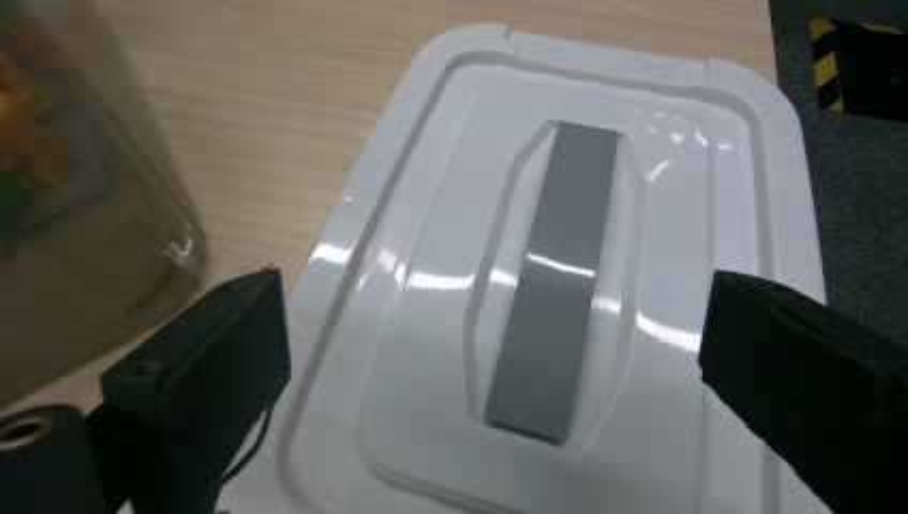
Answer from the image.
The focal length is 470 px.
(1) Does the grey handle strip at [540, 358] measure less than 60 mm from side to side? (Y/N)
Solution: Y
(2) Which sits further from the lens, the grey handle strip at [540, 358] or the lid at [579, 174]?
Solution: lid
